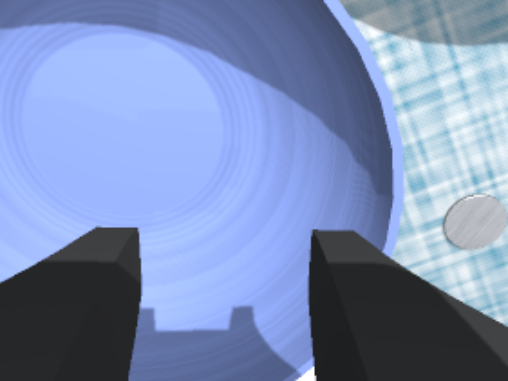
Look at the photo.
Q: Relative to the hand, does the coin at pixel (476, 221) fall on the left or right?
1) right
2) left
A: 1) right
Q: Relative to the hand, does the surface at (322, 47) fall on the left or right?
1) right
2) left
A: 1) right
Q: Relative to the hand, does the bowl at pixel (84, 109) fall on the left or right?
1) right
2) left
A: 2) left
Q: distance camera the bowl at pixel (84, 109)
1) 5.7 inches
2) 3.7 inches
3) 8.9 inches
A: 3) 8.9 inches
